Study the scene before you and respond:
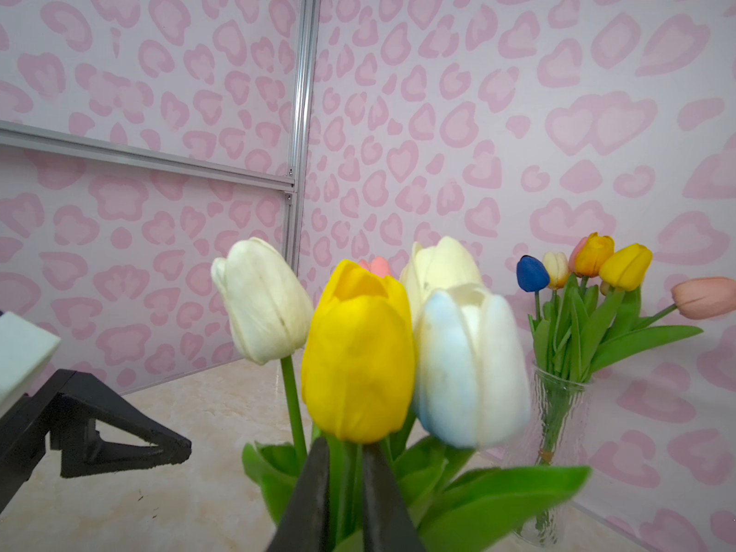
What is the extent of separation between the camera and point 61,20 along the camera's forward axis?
42.6 centimetres

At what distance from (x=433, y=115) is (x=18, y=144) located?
0.646 meters

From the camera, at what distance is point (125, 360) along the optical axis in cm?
58.0

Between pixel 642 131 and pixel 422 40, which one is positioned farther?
pixel 422 40

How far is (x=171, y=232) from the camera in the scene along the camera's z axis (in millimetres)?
602

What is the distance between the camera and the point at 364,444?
0.084m

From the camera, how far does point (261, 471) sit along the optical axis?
0.352 ft

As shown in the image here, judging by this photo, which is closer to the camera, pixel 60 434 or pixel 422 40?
pixel 60 434

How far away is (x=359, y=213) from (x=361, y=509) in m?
0.655

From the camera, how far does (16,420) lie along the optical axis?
0.458 ft

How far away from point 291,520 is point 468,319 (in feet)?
0.209

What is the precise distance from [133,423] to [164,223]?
0.527 meters

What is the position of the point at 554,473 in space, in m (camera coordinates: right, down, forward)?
(0.053, 0.053, 0.092)

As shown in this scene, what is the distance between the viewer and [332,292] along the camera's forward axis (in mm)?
90

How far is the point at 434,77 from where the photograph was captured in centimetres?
58.9

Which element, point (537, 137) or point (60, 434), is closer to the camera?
point (60, 434)

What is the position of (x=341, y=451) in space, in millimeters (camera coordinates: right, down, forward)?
(-8, 46, 85)
